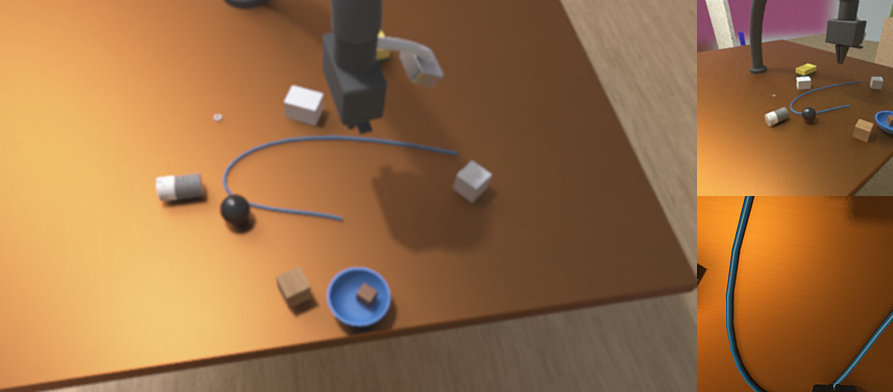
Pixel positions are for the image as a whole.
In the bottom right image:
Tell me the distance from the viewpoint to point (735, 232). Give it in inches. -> 7.8 inches.
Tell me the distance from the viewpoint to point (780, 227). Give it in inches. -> 7.6 inches.
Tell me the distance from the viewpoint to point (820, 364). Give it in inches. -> 10.5 inches.
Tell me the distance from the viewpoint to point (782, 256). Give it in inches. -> 8.1 inches.
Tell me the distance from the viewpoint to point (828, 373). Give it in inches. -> 10.7 inches.
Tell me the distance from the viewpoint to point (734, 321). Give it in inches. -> 9.7 inches.
